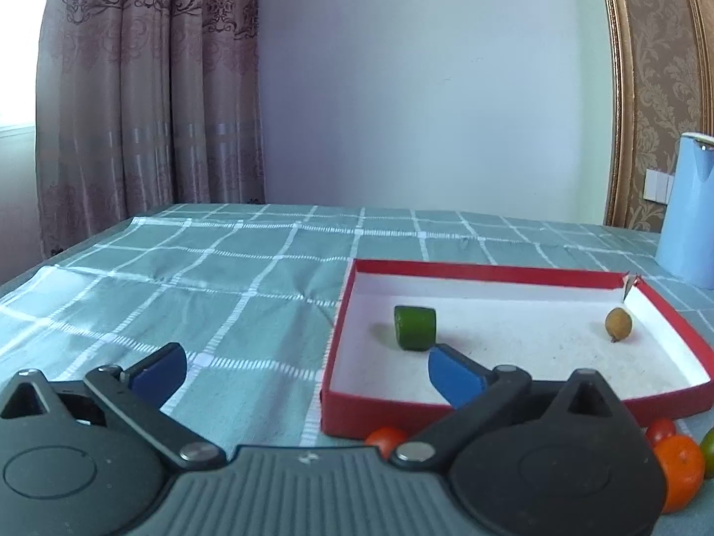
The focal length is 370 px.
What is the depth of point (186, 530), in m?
0.041
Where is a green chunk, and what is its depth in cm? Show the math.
Position in the image: (416, 323)
Edges: (415, 306), (415, 350)
Size in the image = 350 - 306 = 44 px
Real size ~ 3.3 cm
Distance = focal length * real size / size in the image = 370 * 3.3 / 44 = 27.8 cm
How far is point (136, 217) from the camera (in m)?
0.596
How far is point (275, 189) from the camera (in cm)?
140.6
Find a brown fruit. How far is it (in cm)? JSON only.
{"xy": [619, 321], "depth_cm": 23.7}
